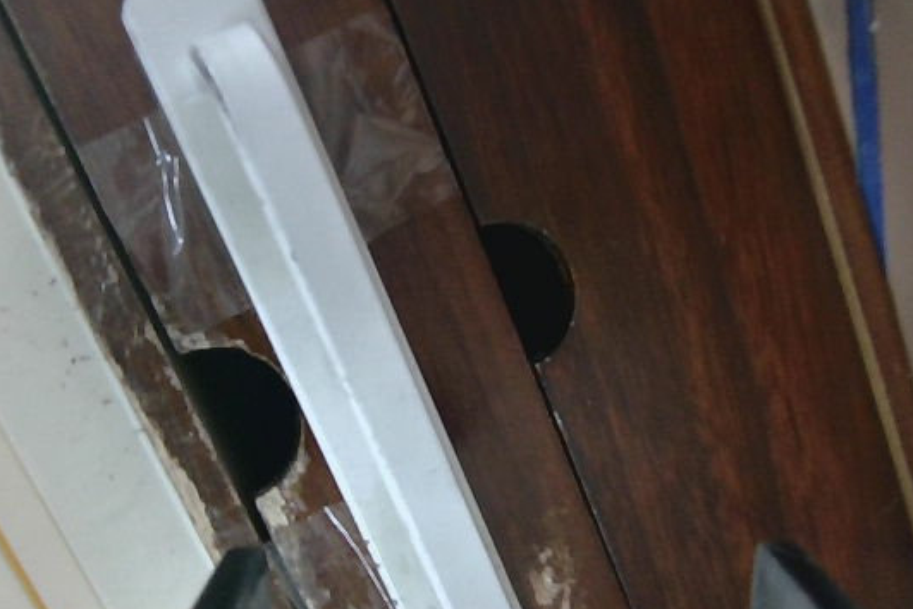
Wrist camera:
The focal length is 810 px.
Q1. Question for the scene: gripper goes 2.1 cm ahead in its facing direction — is the white bar handle at column 408, row 518 still beyond it?
A1. No.

Q2. The white bar handle at column 408, row 518: lateral and vertical shift needed to align the TCP in cm?
A2. left: 2.1; up: 0.0

